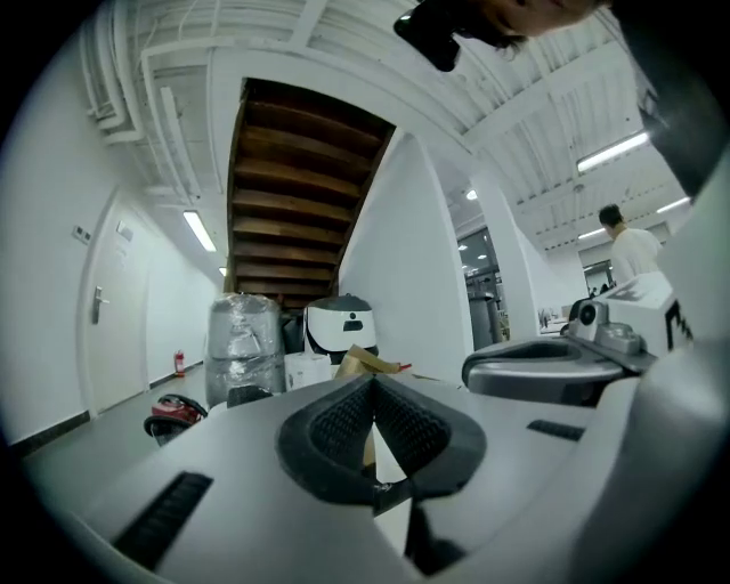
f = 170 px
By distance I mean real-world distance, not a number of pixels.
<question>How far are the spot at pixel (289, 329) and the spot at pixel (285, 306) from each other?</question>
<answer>Close to 1.3 ft.</answer>
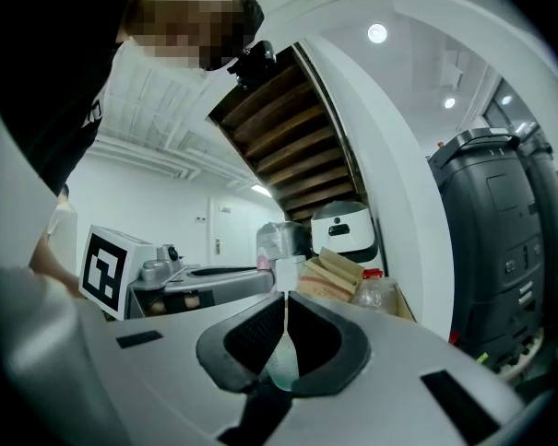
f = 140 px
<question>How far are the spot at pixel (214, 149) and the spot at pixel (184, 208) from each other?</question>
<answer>Close to 3.7 ft.</answer>
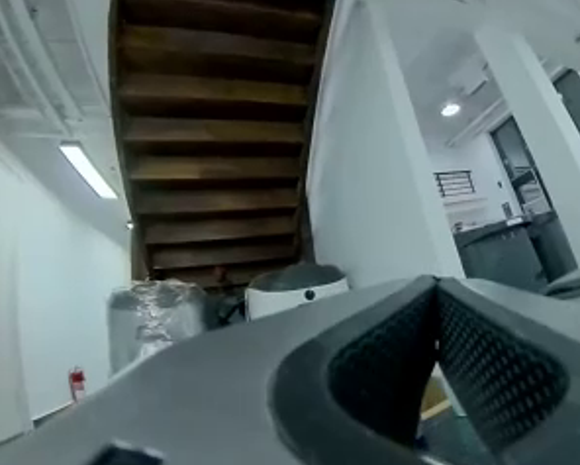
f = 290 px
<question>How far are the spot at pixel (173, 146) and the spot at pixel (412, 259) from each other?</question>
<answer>Close to 5.3 ft.</answer>
